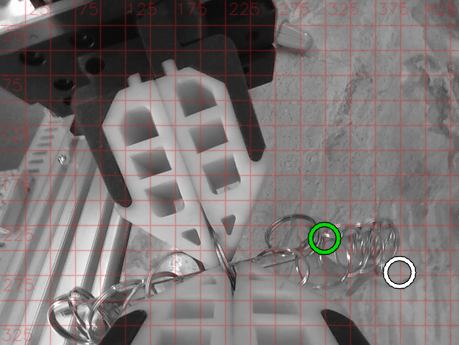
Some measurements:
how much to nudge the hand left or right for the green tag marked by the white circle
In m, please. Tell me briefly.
From here, 0.10 m to the right.
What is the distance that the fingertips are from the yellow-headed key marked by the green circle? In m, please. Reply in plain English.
Around 0.10 m to the yellow-headed key marked by the green circle.
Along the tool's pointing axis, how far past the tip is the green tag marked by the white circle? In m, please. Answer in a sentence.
The green tag marked by the white circle is 0.06 m ahead.
